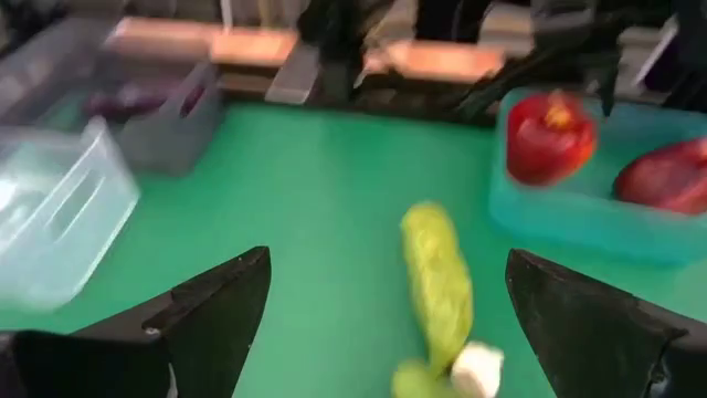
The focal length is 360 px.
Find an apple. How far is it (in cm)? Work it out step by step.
Location: (550, 138)
Endpoints: (551, 93), (551, 184)
Apparent size = 184 − 93 = 91 px
Real size ≈ 7.6 cm
Depth = focal length × real size / apparent size = 360 × 7.6 / 91 = 30.1 cm
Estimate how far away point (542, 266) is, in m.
0.09
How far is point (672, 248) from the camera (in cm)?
28.4
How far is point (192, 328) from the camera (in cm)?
6.3
